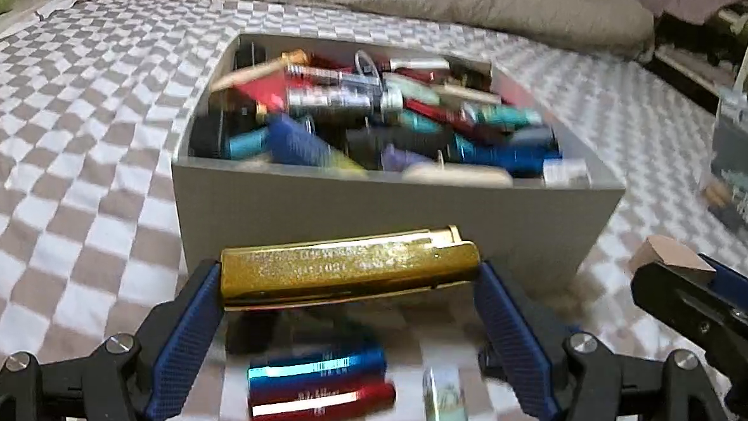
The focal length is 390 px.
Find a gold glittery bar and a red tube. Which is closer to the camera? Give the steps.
Gold glittery bar: pixel (345, 267), depth ≈ 11.0 cm
Red tube: pixel (323, 406), depth ≈ 17.5 cm
Comparison: 11.0 < 17.5
Closer to the camera: gold glittery bar
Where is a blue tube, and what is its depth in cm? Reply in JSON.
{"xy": [317, 365], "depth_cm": 19.8}
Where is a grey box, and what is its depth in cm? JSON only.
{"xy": [396, 216], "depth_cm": 21.0}
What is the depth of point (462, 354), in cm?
22.4
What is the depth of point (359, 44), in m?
0.419
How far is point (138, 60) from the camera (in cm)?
54.8
